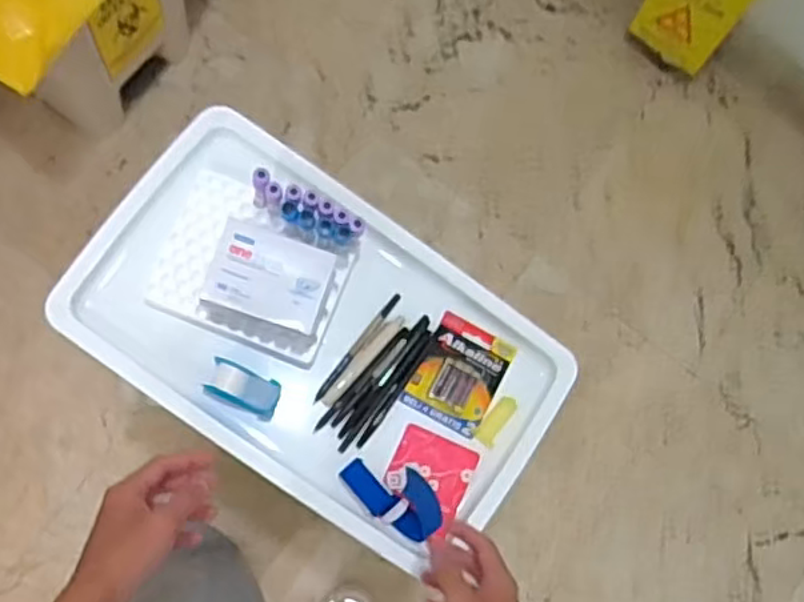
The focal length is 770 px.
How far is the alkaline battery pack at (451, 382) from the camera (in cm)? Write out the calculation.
Opposite edges: (482, 328), (435, 419)
Real size across the line of sight: about 10.5 cm
Apparent size = sqrt((482 - 435)^2 + (419 - 328)^2) = 102 px
Distance = focal length * real size / apparent size = 770 * 10.5 / 102 = 79.3 cm
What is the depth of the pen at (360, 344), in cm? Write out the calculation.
Opposite edges: (401, 296), (314, 402)
Real size across the line of sight: about 13.5 cm
Apparent size = sqrt((401 - 314)^2 + (402 - 296)^2) = 137 px
Distance = focal length * real size / apparent size = 770 * 13.5 / 137 = 75.9 cm
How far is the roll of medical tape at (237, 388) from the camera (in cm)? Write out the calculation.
Opposite edges: (212, 375), (278, 403)
Real size across the line of sight: about 6.7 cm
Apparent size = sqrt((278 - 212)^2 + (403 - 375)^2) = 72 px
Distance = focal length * real size / apparent size = 770 * 6.7 / 72 = 71.7 cm
